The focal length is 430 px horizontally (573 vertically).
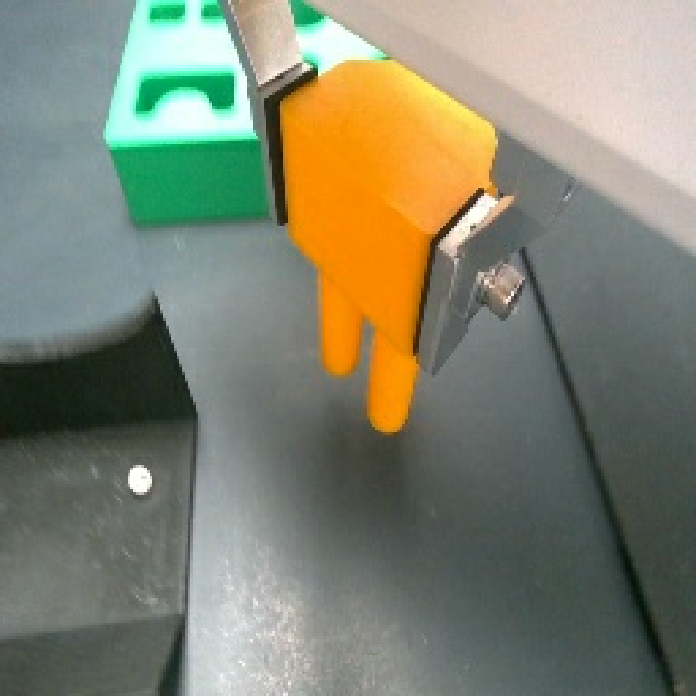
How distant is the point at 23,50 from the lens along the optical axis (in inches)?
14.79

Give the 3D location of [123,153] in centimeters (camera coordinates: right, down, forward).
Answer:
(-12.9, -8.7, 25.1)

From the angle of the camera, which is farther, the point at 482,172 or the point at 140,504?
the point at 140,504

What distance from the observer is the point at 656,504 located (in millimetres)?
195

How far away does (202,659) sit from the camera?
0.178 m

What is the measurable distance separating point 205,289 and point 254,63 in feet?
0.490

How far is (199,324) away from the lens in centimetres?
25.4

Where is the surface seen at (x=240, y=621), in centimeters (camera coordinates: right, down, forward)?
(-4.4, 9.0, 18.6)

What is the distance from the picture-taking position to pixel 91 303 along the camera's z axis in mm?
257

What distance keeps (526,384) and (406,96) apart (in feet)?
0.516

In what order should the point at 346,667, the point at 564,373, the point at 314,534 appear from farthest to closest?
1. the point at 564,373
2. the point at 314,534
3. the point at 346,667

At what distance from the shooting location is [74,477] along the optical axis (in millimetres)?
203

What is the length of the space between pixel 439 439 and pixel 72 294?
0.229 m

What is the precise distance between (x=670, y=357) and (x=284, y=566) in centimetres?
20.2

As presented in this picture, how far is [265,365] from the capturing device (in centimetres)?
24.3

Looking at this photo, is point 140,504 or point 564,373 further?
point 564,373

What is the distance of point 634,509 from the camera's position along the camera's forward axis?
20.1cm

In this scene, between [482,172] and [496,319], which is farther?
[496,319]

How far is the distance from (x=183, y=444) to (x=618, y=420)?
0.223m

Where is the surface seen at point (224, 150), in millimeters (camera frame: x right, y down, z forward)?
(-71, -91, 259)

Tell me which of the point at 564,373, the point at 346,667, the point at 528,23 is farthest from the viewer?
the point at 564,373

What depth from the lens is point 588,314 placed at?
242 mm

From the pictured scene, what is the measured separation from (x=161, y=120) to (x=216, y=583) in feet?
0.662
